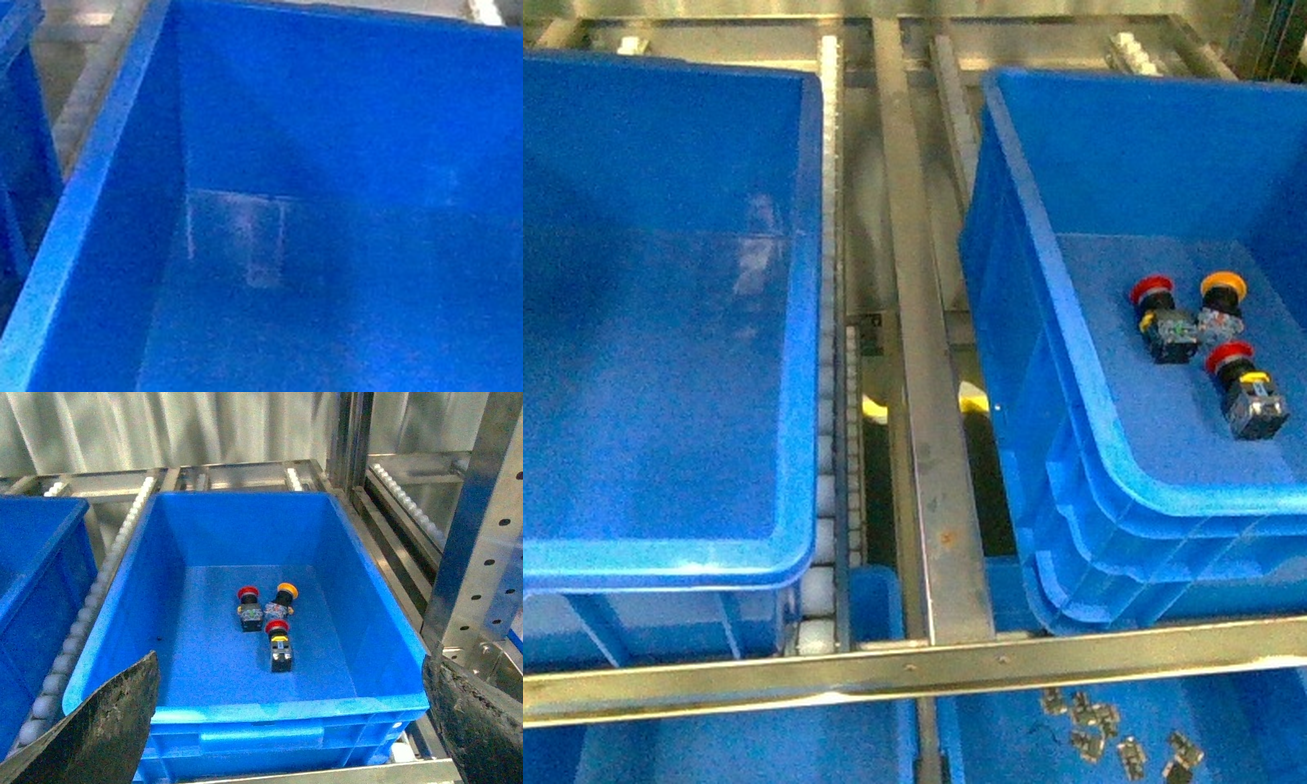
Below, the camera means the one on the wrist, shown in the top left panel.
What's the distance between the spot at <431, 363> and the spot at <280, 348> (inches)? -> 4.2 in
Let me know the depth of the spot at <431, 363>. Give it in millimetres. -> 536 mm
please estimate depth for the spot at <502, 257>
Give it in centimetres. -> 63.8 cm
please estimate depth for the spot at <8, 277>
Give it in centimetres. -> 53.6 cm
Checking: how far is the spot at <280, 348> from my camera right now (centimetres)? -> 54.4 cm
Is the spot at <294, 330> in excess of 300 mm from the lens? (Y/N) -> Y
